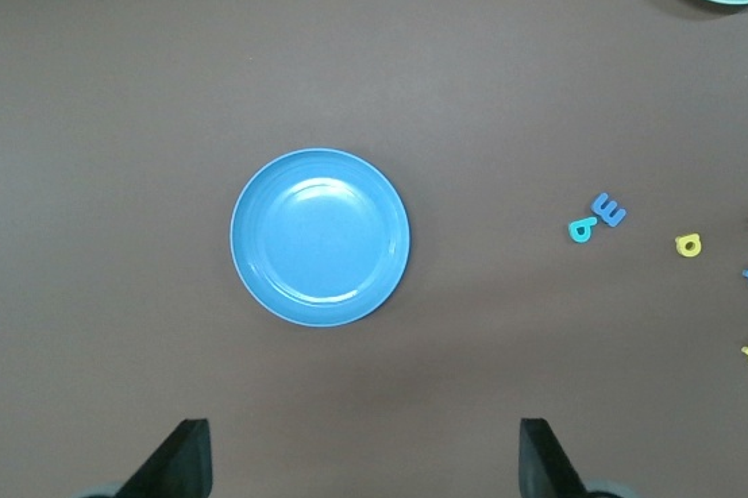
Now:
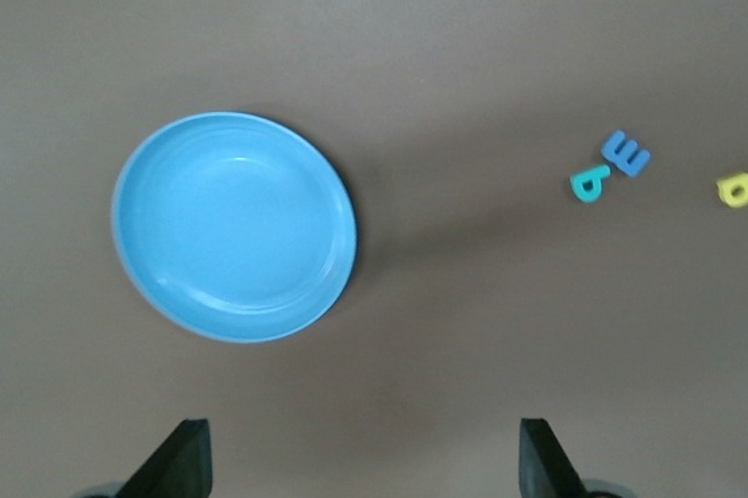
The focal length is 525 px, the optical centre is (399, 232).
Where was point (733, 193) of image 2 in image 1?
[687, 247]
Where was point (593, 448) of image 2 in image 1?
[579, 456]
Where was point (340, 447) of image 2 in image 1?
[369, 434]
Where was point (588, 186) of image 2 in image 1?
[580, 231]
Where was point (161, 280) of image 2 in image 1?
[255, 270]
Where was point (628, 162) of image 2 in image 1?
[610, 216]
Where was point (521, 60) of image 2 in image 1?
[537, 137]
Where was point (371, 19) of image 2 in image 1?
[436, 100]
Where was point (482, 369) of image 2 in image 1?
[492, 373]
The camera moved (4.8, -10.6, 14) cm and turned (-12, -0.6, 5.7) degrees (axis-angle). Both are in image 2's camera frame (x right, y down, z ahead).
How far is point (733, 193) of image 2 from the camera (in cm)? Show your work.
In image 1: (687, 247)
Lens distortion: small
Corrected for the turn = (687, 247) rotated by (12, 0.6, -5.7) degrees = (695, 106)
Disparity in y = 106 - 193 = -87 px
Pixels from centre = 106 - 232 = -126 px
Depth = (focal length * move down - pixels from centre * move ahead) / disparity = (525 * (-10.6) - (-126) * 14) / (-87) = (-5565 - (-1764)) / (-87) = -3801 / (-87) = 43.7 cm
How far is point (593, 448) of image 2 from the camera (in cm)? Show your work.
In image 1: (579, 456)
Lens distortion: small
Corrected for the turn = (579, 456) rotated by (12, 0.6, -5.7) degrees = (589, 318)
Disparity in y = 318 - 448 = -130 px
Pixels from centre = 318 - 232 = 86 px
Depth = (focal length * move down - pixels from centre * move ahead) / disparity = (525 * (-10.6) - 86 * 14) / (-130) = (-5565 - 1204) / (-130) = -6769 / (-130) = 52.1 cm
